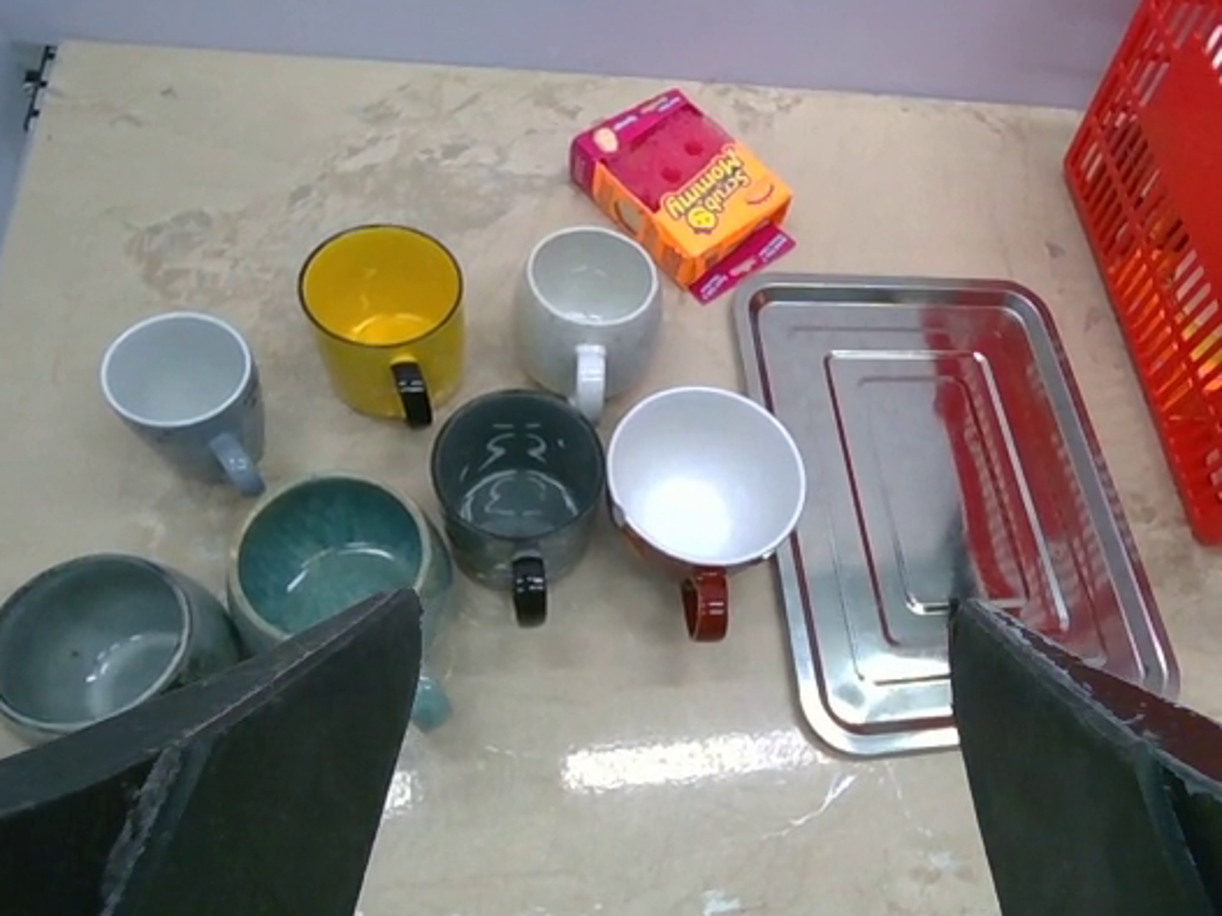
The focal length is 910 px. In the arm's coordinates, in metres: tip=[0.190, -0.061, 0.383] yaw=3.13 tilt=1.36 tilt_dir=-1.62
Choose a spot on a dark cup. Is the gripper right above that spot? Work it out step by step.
Dark cup: pixel (518, 458)
Spot straight below the gripper: (575, 861)
Gap right in the image ≈ -0.050 m
Gap up in the image ≈ 0.211 m
Image right, in the arm's axes = (cos(yaw), sin(yaw)) = (cos(3.13), sin(3.13)) = (-1.000, 0.012)
Image up, in the arm's axes = (-sin(yaw), cos(yaw)) = (-0.012, -1.000)
Move = gap right * image right + gap up * image up = -0.050 * (-1.000, 0.012) + 0.211 * (-0.012, -1.000) = (0.047, -0.212) m
New position = tip + move = (0.190, -0.061) + (0.047, -0.212) = (0.237, -0.273) m
Length of the move = sqrt(0.047^2 + (-0.212)^2) = 0.217 m
Lined up (within 0.02 m)? 0.217 >= 0.02, so no
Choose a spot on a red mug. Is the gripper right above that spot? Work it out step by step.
Red mug: pixel (703, 467)
Spot straight below the gripper: (575, 861)
Gap right in the image ≈ 0.060 m
Gap up in the image ≈ 0.224 m
Image right, in the arm's axes = (cos(yaw), sin(yaw)) = (cos(3.13), sin(3.13)) = (-1.000, 0.012)
Image up, in the arm's axes = (-sin(yaw), cos(yaw)) = (-0.012, -1.000)
Move = gap right * image right + gap up * image up = 0.060 * (-1.000, 0.012) + 0.224 * (-0.012, -1.000) = (-0.063, -0.223) m
New position = tip + move = (0.190, -0.061) + (-0.063, -0.223) = (0.127, -0.284) m
Length of the move = sqrt((-0.063)^2 + (-0.223)^2) = 0.232 m
Lined up (within 0.02 m)? 0.232 >= 0.02, so no
